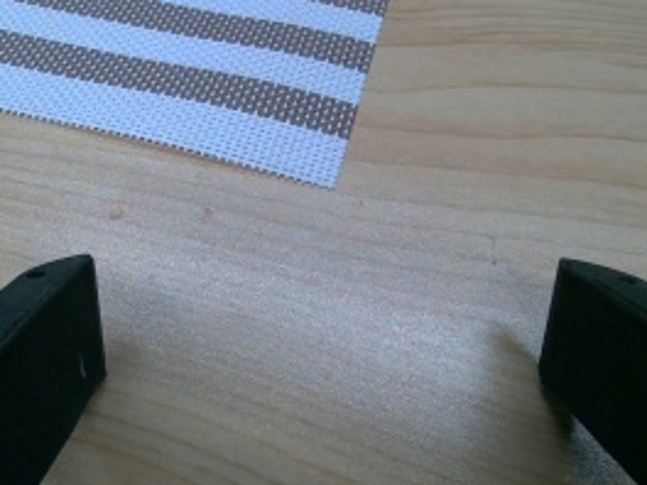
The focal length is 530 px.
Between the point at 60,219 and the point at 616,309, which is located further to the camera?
the point at 60,219

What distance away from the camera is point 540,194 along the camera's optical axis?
0.415ft

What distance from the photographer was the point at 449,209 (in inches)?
4.82

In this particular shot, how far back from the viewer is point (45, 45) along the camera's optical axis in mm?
137

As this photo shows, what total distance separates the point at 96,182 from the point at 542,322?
10.1cm

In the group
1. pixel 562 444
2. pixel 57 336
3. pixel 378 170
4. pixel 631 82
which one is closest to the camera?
pixel 57 336

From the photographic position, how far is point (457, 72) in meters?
0.144

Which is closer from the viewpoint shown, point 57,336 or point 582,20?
point 57,336

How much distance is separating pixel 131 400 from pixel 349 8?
119 millimetres

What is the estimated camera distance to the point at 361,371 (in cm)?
10.3

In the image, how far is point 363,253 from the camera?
0.115 meters

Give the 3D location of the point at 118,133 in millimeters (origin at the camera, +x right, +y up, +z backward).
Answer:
(-49, 26, -125)

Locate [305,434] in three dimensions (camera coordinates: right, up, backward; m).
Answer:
(-0.003, -0.035, -0.096)

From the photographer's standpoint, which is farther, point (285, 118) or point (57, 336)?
point (285, 118)

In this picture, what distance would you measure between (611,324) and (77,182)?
10.7 cm

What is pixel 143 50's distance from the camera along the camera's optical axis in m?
0.138

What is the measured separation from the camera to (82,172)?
0.119m

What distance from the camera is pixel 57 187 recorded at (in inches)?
4.59

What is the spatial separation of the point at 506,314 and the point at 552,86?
68 mm

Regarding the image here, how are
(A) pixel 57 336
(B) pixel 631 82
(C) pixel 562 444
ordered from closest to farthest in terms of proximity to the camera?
(A) pixel 57 336 < (C) pixel 562 444 < (B) pixel 631 82

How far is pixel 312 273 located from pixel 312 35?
71 millimetres

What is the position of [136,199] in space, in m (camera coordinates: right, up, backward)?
(-0.042, 0.010, -0.117)
